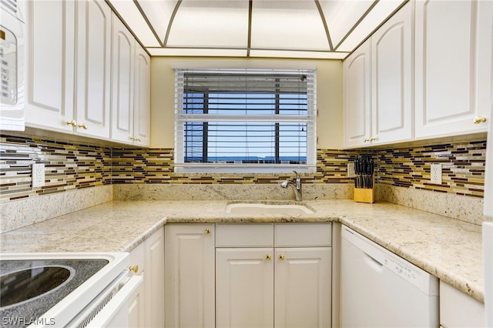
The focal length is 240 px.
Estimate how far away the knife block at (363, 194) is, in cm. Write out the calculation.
Opposite edges: (353, 195), (374, 195)
Real span ≈ 16.8 cm
Span in the image = 374 - 353 = 21 px
Distance = focal length * real span / span in the image = 240 * 16.8 / 21 = 192.0 cm
